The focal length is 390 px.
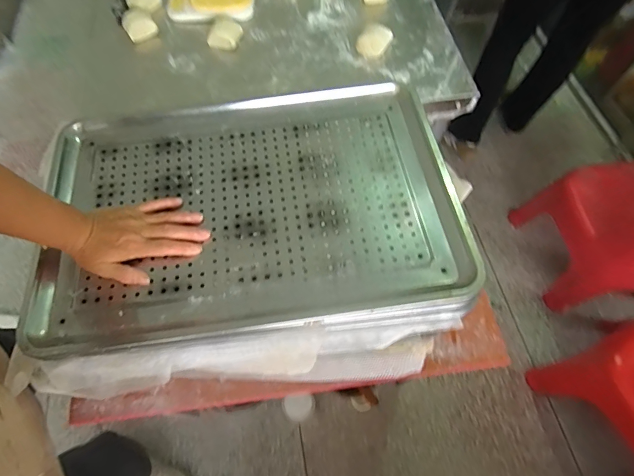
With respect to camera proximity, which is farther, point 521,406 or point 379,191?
point 521,406

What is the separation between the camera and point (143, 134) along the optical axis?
24.79 inches

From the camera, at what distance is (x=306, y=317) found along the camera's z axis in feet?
1.572

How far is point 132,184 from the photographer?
594 mm

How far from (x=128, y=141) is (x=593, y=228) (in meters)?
1.298

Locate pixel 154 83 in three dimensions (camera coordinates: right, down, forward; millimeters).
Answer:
(-344, -326, 808)

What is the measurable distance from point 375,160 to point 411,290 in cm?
22.2

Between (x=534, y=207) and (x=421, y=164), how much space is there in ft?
3.363

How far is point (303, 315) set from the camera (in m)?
0.480

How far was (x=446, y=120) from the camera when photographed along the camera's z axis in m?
0.845

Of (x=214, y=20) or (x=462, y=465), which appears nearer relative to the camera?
(x=214, y=20)

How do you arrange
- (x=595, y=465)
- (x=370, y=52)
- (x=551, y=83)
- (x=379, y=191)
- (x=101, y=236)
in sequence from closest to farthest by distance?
(x=101, y=236), (x=379, y=191), (x=370, y=52), (x=595, y=465), (x=551, y=83)

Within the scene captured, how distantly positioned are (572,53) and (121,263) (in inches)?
64.33

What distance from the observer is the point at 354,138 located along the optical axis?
2.079 ft

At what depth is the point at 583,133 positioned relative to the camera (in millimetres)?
1815

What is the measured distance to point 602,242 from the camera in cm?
120.3

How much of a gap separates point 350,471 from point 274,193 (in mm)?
967

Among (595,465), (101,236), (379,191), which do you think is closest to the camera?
(101,236)

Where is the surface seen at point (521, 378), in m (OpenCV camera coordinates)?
(0.663, 0.459, 1.312)

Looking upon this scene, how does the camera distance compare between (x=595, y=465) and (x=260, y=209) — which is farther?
(x=595, y=465)

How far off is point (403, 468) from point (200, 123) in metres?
1.105

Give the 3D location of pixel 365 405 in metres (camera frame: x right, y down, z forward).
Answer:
(0.140, 0.489, 1.151)

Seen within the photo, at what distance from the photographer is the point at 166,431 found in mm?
1171
